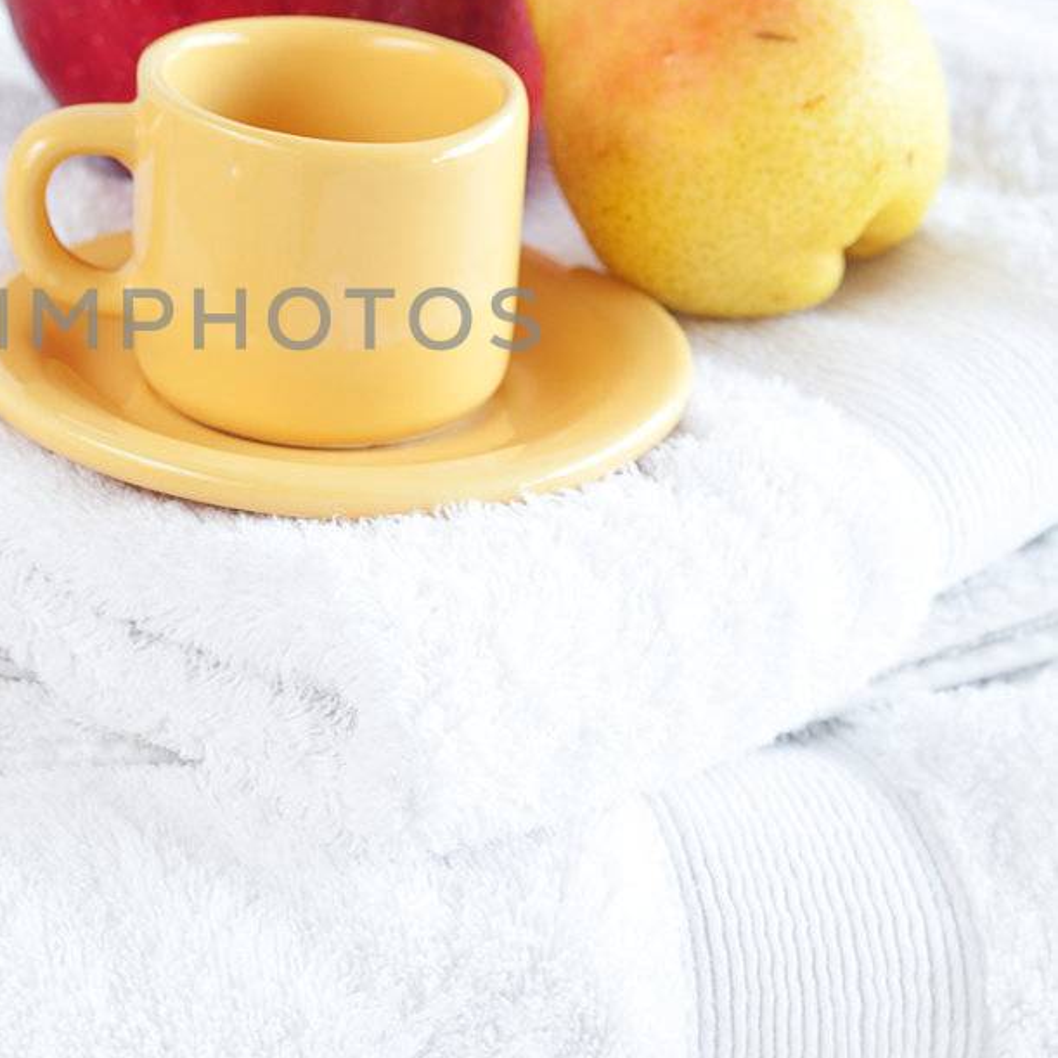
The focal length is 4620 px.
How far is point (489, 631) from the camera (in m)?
0.661
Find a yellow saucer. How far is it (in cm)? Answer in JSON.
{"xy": [477, 458], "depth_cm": 70.3}
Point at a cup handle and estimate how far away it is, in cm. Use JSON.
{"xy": [37, 186], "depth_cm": 74.1}
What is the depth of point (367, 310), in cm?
70.2
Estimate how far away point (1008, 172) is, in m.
0.814
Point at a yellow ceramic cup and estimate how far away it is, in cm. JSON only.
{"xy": [300, 225], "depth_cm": 70.1}
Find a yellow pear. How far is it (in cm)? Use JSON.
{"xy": [710, 68], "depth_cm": 75.4}
